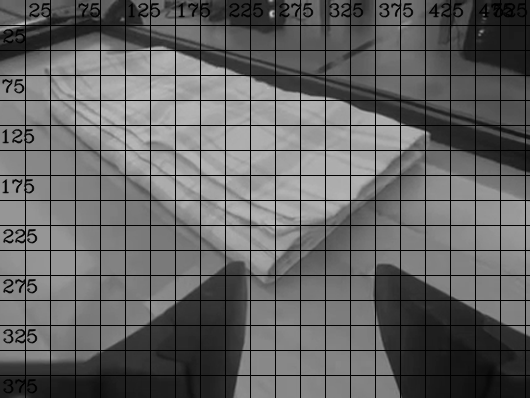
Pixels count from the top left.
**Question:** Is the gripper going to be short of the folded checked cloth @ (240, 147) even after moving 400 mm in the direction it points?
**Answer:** No.

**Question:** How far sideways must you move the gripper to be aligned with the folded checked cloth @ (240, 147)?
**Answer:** 35 mm to the left.

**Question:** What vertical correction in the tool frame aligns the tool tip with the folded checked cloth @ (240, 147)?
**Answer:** 3 mm up.

